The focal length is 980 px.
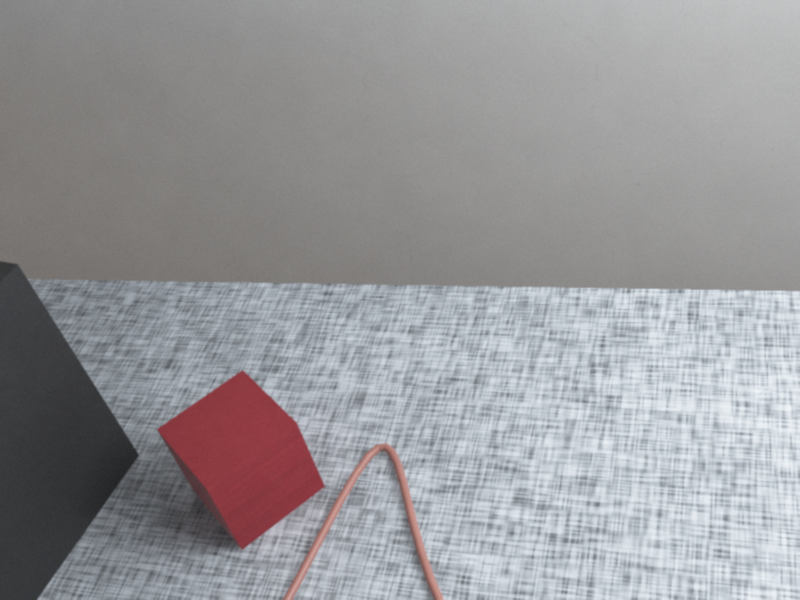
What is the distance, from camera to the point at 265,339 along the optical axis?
49.4cm

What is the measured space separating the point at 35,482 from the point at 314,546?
117 mm

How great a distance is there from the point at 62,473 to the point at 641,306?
10.51 inches

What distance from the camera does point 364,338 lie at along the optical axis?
480 mm

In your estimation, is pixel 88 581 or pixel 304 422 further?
pixel 304 422

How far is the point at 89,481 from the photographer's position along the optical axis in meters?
0.43

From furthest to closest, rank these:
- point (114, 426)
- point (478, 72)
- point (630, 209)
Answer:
point (630, 209) → point (478, 72) → point (114, 426)

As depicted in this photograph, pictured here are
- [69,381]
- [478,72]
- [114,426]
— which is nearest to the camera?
[69,381]

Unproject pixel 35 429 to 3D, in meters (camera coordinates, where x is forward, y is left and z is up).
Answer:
(0.395, 0.147, -0.052)

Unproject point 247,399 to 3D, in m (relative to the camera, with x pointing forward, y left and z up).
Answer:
(0.405, 0.063, -0.041)

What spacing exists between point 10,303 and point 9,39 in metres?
0.42

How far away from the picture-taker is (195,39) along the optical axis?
2.227 feet

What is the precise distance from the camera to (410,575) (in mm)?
379

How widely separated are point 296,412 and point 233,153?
1.126 ft

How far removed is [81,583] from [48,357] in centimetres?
9.6

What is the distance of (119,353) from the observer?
1.675 ft

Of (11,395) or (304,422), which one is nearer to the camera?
(11,395)

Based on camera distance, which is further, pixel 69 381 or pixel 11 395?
pixel 69 381

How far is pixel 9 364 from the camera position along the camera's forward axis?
0.38 metres

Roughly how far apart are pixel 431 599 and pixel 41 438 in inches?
6.68

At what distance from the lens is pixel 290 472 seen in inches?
15.79

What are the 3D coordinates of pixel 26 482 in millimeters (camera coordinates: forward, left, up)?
(394, 150, -73)

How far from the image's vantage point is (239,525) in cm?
39.6
